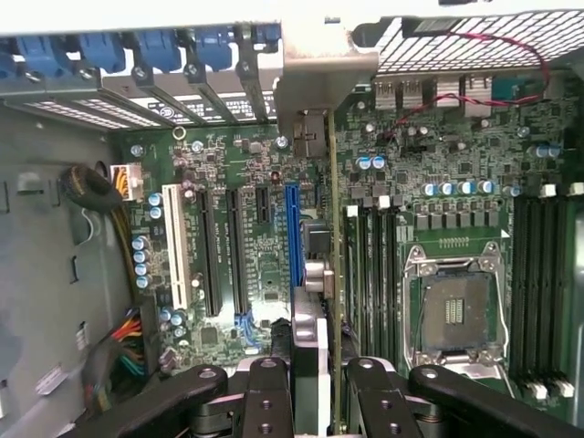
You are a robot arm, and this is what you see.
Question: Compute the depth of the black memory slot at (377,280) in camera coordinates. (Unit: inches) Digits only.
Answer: 10.2

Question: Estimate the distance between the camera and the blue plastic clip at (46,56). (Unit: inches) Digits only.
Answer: 4.9

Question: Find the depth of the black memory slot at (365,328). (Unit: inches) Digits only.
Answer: 10.4

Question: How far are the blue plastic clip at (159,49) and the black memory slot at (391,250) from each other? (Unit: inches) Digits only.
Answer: 7.6

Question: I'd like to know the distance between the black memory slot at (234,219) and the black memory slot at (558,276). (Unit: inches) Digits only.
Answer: 9.5

